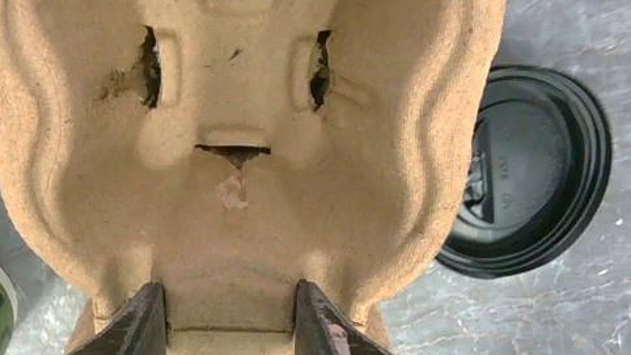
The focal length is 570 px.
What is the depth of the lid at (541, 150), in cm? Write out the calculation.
Real size ≈ 8.9 cm
Edges: (507, 274), (563, 74)
Apparent size = √((563 − 507)² + (274 − 74)²) = 208 px
Distance = focal length × real size ÷ apparent size = 570 × 8.9 ÷ 208 = 24.4 cm
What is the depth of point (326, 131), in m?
0.156
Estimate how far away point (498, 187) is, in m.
0.253
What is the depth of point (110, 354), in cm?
9.6
